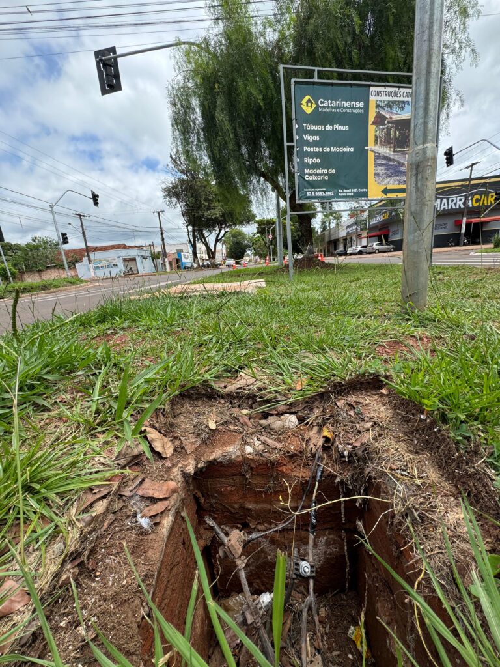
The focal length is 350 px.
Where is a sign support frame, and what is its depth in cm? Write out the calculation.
Location: (291, 143)
Opposite edges: (289, 277), (331, 67)
Size in pixels = √((331 − 289)² + (277 − 67)²) = 214 px
Actual size ≈ 208.0 cm
Depth = focal length × actual size / size in pixels = 350 × 208.0 / 214 = 340.2 cm
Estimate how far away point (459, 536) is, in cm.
105.4
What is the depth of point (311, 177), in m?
3.675
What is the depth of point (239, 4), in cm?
467.7
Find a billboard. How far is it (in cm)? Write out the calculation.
Location: (351, 139)
Opposite edges: (338, 199), (361, 83)
Size in pixels = √((361 − 338)² + (199 − 83)²) = 118 px
Actual size ≈ 124.1 cm
Depth = focal length × actual size / size in pixels = 350 × 124.1 / 118 = 368.1 cm
